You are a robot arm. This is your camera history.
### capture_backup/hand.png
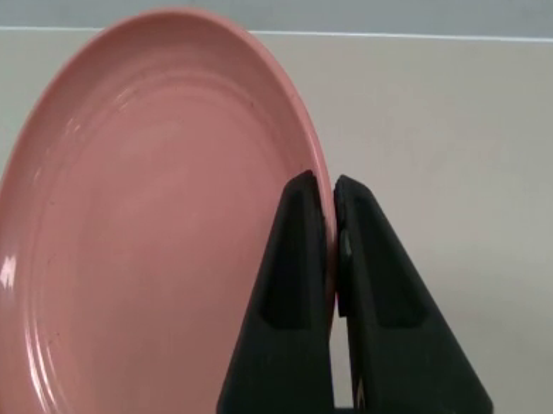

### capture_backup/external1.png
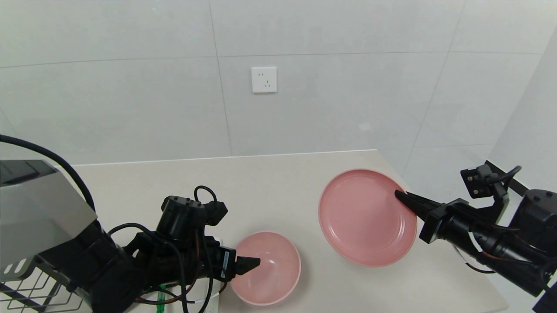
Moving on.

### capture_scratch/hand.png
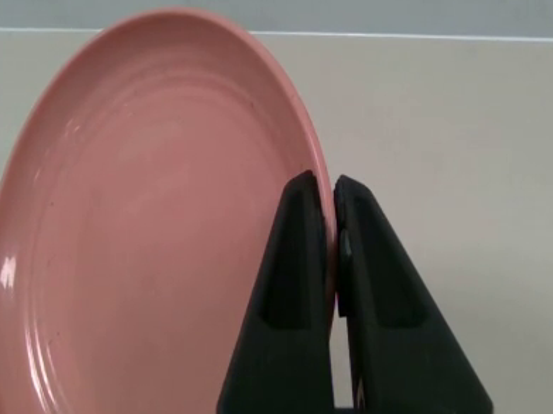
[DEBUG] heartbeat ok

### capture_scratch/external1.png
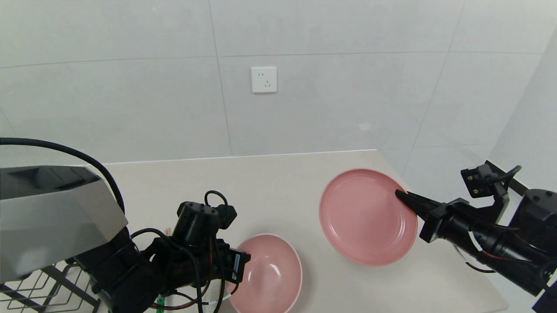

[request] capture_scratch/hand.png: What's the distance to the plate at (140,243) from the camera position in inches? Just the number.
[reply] 6.8
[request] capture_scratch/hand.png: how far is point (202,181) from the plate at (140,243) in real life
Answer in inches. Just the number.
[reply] 1.5
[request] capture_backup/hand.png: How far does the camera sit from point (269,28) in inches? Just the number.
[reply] 24.3
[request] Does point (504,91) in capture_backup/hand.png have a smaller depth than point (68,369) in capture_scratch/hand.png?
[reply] No.
